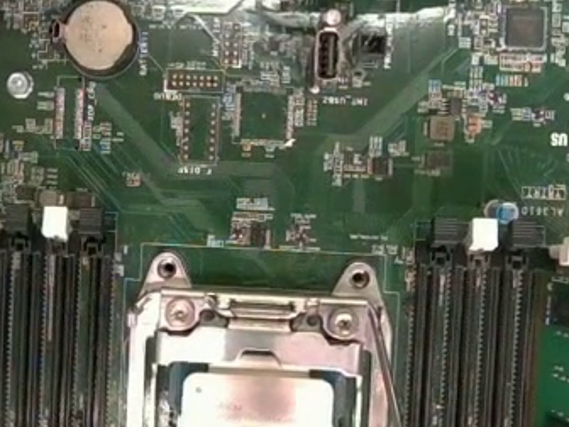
depth of the spot at (92,243):
18.1 cm.
camera range to the spot at (270,177):
19.7 cm.
true distance the spot at (324,246) to the spot at (92,243):
6.6 cm.
direct distance the spot at (270,177)–the spot at (451,109):
5.5 cm.
point-to-point distance the spot at (288,102)–the spot at (124,33):
5.1 cm.
the spot at (420,205) camera distance:
20.0 cm.
